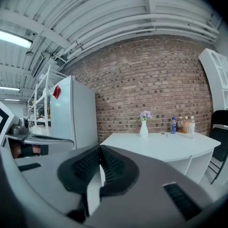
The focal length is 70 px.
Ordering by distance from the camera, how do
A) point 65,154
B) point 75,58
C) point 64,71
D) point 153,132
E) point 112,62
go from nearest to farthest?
point 65,154, point 153,132, point 112,62, point 75,58, point 64,71

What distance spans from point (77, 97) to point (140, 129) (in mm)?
866

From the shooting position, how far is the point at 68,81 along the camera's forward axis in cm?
58.9

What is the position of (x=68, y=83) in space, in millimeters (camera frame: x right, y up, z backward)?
(-479, 331, -586)

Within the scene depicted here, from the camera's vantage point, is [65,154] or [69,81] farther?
[69,81]

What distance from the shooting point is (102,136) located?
45.52 inches

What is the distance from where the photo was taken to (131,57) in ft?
3.146

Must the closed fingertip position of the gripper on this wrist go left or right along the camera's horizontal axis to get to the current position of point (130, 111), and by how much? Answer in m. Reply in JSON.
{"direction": "right", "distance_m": 0.270}

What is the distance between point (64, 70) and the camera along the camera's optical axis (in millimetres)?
1504

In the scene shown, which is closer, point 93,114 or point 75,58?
point 93,114

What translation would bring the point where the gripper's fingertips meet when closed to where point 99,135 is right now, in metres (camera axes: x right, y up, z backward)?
(-0.238, -0.338, -1.070)

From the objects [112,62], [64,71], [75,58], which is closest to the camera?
[112,62]

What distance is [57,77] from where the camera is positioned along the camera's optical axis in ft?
3.080

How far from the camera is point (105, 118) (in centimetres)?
113.0

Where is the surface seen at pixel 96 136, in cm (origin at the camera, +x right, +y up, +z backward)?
(-29.0, -38.5, -108.3)

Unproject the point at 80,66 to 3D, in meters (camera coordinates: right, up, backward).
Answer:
(-0.779, 1.185, -1.295)

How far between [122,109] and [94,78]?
81.7 cm

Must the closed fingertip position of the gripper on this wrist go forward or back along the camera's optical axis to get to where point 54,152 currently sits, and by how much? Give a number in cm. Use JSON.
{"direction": "back", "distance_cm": 2.6}

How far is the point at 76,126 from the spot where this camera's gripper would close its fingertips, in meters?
0.684

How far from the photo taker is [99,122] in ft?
3.831

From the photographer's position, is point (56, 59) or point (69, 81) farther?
point (56, 59)

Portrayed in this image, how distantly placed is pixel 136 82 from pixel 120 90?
28.3cm

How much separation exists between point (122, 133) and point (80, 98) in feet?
2.611

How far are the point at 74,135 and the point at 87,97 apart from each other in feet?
1.849

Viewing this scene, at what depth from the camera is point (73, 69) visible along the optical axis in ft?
4.498

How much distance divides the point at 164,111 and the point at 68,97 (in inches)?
47.79

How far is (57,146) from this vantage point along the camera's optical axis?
0.086 metres
